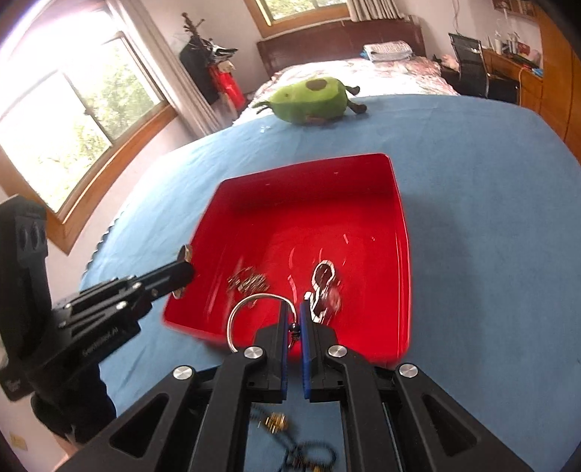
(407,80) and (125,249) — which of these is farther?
(407,80)

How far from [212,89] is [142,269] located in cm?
223.8

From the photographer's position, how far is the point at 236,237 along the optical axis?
1.159 ft

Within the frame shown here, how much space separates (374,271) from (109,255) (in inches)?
27.00

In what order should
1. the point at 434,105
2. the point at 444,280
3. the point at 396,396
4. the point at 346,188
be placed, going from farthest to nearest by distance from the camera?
1. the point at 434,105
2. the point at 346,188
3. the point at 444,280
4. the point at 396,396

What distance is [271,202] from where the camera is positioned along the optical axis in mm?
354

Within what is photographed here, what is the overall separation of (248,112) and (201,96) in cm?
54.3

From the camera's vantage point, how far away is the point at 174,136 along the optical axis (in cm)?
168.0

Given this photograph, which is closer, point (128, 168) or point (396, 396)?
point (396, 396)

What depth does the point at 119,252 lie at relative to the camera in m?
0.496

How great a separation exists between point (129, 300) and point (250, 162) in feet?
1.380

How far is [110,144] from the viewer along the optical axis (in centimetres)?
120.8

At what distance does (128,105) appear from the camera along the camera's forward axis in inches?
51.94

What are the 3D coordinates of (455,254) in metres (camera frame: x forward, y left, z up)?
(0.212, -0.188, -0.019)

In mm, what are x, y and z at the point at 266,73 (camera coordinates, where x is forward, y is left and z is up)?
(2217, 291, 1941)

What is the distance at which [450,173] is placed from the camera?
27.8 centimetres

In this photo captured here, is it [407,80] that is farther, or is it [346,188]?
[407,80]

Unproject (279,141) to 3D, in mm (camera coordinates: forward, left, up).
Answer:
(490, 26, 214)

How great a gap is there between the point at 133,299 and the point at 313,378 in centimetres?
10.9

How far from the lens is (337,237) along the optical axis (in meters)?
0.287

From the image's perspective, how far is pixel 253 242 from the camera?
333 millimetres

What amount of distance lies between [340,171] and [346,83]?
65.85 inches

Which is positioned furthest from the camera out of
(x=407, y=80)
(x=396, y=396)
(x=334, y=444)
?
(x=407, y=80)
